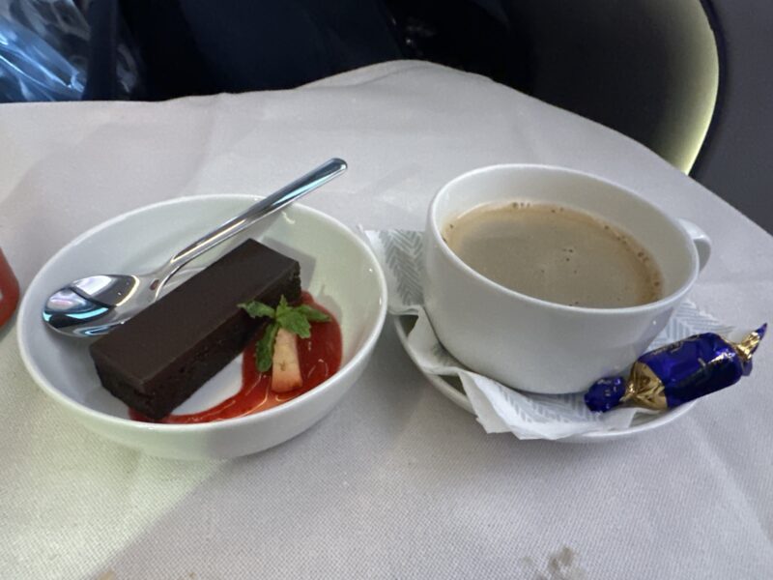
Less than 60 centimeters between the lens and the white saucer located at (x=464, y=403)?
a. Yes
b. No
a
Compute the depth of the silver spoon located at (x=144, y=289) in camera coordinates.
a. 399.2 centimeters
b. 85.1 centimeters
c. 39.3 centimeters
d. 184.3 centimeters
c
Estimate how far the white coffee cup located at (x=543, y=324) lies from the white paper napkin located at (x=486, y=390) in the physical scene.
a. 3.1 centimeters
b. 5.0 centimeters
a
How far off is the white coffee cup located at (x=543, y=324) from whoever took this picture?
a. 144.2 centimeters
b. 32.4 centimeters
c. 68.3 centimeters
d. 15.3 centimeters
b
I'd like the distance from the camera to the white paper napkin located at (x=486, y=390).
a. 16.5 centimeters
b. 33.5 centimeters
b
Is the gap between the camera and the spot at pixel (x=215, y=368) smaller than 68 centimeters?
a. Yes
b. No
a
